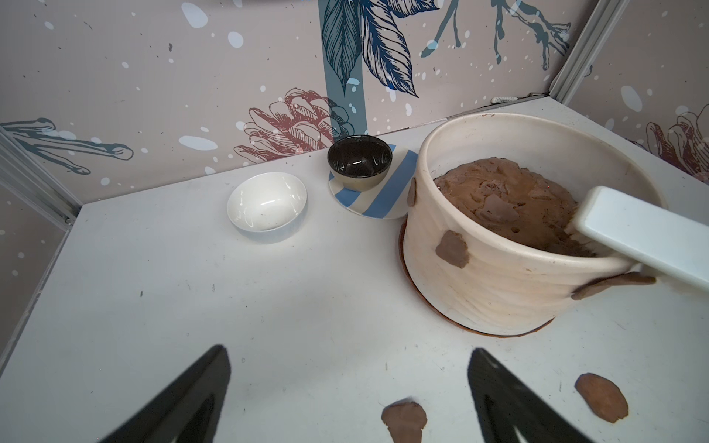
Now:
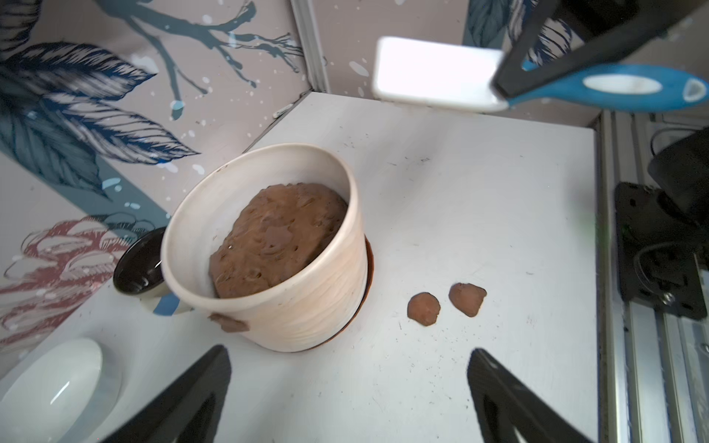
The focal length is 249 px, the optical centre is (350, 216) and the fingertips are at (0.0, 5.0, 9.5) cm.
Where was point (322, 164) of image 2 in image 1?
[596, 170]
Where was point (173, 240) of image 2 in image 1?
[428, 149]
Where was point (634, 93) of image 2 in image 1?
out of view
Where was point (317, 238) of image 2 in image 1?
[545, 237]
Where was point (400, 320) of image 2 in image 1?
[562, 382]
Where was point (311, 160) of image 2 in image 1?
[583, 159]
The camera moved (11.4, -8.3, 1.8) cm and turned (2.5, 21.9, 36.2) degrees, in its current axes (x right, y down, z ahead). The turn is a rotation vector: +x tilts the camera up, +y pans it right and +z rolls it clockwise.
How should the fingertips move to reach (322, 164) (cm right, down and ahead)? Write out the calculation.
Same point in image 1: (596, 170)
Lens distortion: small
Corrected for the turn = (596, 170) rotated by (-2.5, -21.9, -36.2) degrees = (406, 107)
Disparity in x = 406 - 322 = 84 px
Pixels from centre = 406 - 350 = 56 px
Depth = (focal length · move right - pixels from centre · move ahead) / disparity = (249 · 11.4 - 56 · 1.8) / 84 = (2838.6 - 100.8) / 84 = 2737.8 / 84 = 32.6 cm
Right of the camera ≈ -3.6 cm
Down from the camera ≈ -6.4 cm
From the fingertips = (right, down, depth) - fingertips = (-3.6, -6.4, 32.6) - (0.0, 5.0, 9.5) = (-3.6, -11.4, 23.1) cm
Between the fingers? no
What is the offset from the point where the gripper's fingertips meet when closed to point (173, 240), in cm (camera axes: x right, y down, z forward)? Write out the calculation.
Same point in image 1: (428, 149)
Lens distortion: small
Corrected for the turn = (428, 149) rotated by (-2.5, -21.9, -36.2) degrees = (287, 157)
Disparity in x = 287 - 173 = 114 px
Pixels from centre = 287 - 350 = -63 px
Depth = (focal length · move right - pixels from centre · move ahead) / disparity = (249 · 11.4 - (-63) · 1.8) / 114 = (2838.6 - (-113.4)) / 114 = 2952 / 114 = 25.9 cm
Right of the camera = (x - centre x) · depth / focal length = (173 - 350) · 25.9 / 249 = -18.4 cm
Down from the camera = (y - centre y) · depth / focal length = (240 - 216) · 25.9 / 249 = 2.5 cm
From the fingertips = (right, down, depth) - fingertips = (-18.4, 2.5, 25.9) - (0.0, 5.0, 9.5) = (-18.4, -2.5, 16.4) cm
Between the fingers? no
